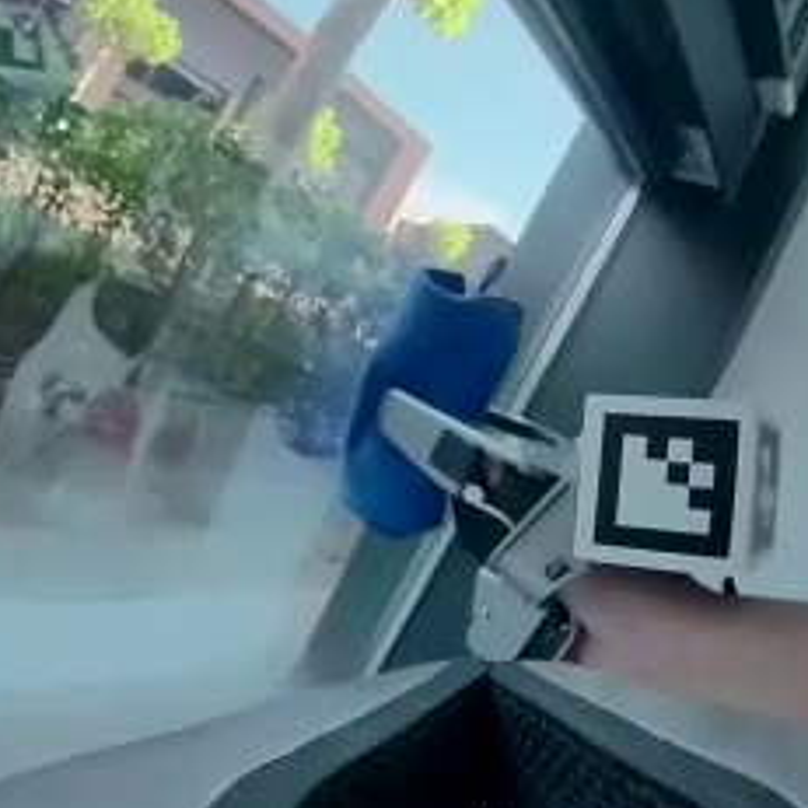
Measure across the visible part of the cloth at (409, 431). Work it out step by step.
Actual size ≈ 13.8 cm
Edges: (368, 525), (473, 288)
Apparent size = √((473 − 368)² + (525 − 288)²) = 259 px
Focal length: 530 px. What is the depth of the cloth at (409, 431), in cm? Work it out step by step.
Depth = focal length × actual size ÷ apparent size = 530 × 13.8 ÷ 259 = 28.2 cm
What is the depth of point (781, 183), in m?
0.371
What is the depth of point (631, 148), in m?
0.377
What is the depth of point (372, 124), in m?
0.286
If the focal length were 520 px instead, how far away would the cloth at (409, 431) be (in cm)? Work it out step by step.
Depth = focal length × actual size ÷ apparent size = 520 × 13.8 ÷ 259 = 27.7 cm
